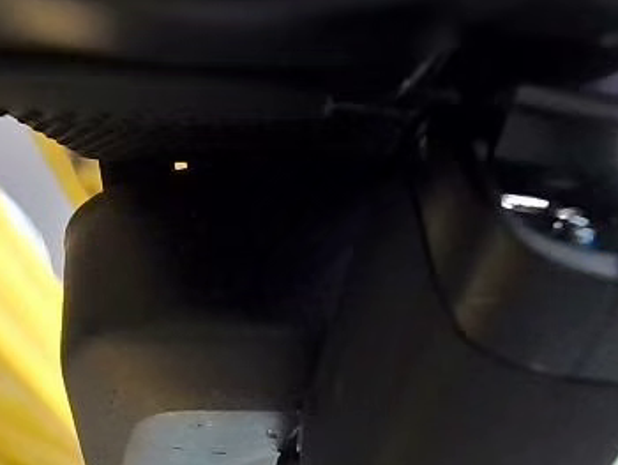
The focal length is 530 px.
<question>the camera and the spot at pixel <532, 462> less than 40 mm apart?
A. No
B. Yes</question>
<answer>A</answer>
<question>What's the distance to the spot at pixel <512, 262> from the camera position?
A. 53 mm
B. 37 mm</question>
<answer>A</answer>
<question>Can you tell how far the spot at pixel <394, 320> is from the camera?
A. 127 mm
B. 63 mm</question>
<answer>B</answer>
<question>Give the depth of the spot at pixel <498, 221> relative to the camera.
A. 116 mm
B. 78 mm
C. 53 mm</question>
<answer>C</answer>
<question>What's the length of the vector from the spot at pixel <498, 221> to the spot at pixel <532, 462>?
A. 18 mm
B. 31 mm</question>
<answer>B</answer>
<question>How far does the spot at pixel <212, 350> lie from the point of view of this shot?
A. 33 mm
B. 127 mm
C. 52 mm
D. 81 mm</question>
<answer>D</answer>
<question>Estimate the true distance between the spot at pixel <304, 402> and the spot at pixel <212, 350>. In millimeters, please. No need to be exact.</question>
<answer>17 mm</answer>
